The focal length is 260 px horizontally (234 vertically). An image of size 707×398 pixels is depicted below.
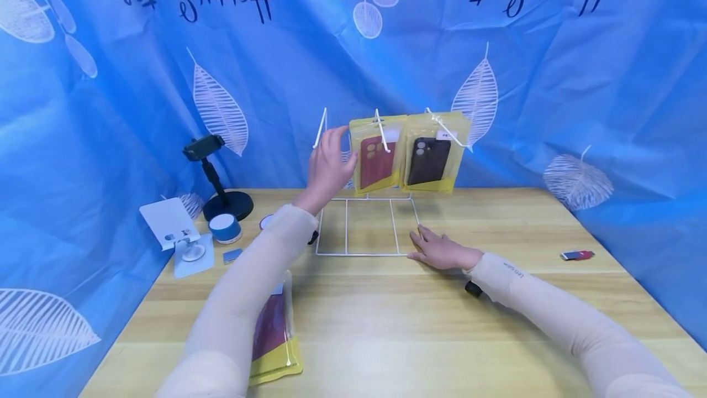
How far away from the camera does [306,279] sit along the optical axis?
0.55 meters

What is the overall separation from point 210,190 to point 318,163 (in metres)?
0.50

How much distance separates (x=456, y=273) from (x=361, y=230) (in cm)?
23.9

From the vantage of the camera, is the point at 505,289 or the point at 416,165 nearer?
the point at 505,289

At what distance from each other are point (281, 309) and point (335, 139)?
14.21 inches

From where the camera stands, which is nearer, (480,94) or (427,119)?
(427,119)

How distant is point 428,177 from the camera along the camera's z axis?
603mm

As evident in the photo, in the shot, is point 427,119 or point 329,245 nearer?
point 427,119

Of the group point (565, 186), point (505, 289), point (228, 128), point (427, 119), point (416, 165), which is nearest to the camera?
point (505, 289)

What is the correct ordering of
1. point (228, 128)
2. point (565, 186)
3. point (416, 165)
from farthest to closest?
point (565, 186) → point (228, 128) → point (416, 165)

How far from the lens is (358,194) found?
2.037 feet

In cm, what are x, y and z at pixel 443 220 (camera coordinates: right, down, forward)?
(23.5, 6.1, 67.5)

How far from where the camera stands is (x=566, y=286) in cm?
51.3

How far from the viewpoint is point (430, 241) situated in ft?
1.87

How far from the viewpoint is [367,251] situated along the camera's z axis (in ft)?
1.95

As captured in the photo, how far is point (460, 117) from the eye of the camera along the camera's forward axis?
525 millimetres

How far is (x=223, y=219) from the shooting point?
605mm

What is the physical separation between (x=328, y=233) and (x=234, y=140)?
1.179 ft

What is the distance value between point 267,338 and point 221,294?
181mm

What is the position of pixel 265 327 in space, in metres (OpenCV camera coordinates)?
(-0.157, 0.251, 0.454)

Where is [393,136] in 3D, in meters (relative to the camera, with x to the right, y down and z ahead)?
(0.081, -0.144, 0.527)

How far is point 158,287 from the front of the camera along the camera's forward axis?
1.732ft

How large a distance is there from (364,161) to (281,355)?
1.370 feet
